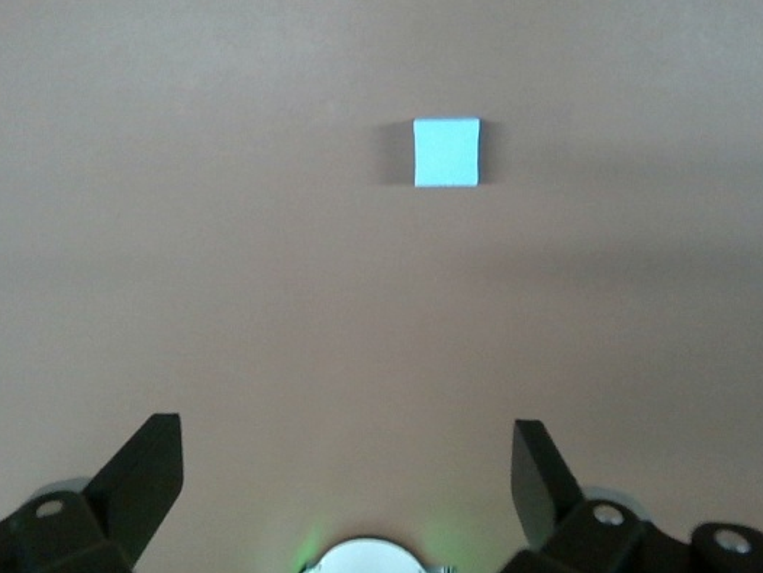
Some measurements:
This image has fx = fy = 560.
Aligning the TCP with the light blue block requires a shift to the right.
The gripper's remaining advance to be level with the light blue block is 372 millimetres.
From the hand camera's perspective, the light blue block is offset from the gripper centerline by 120 millimetres up.
